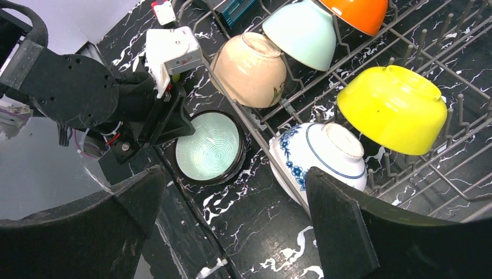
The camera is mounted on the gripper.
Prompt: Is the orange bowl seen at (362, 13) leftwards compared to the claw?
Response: No.

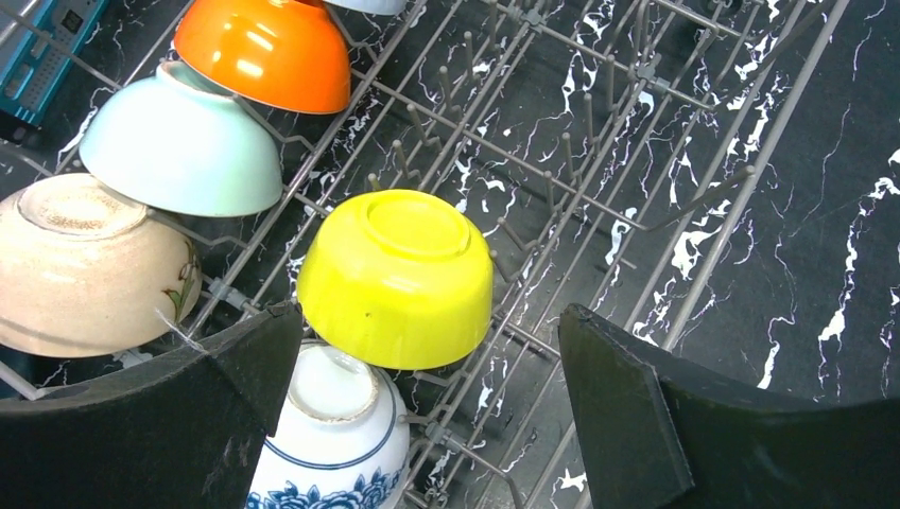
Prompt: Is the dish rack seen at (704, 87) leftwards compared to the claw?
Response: No.

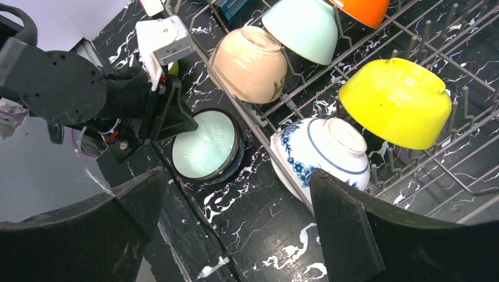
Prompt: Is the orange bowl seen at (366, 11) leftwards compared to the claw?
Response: No.

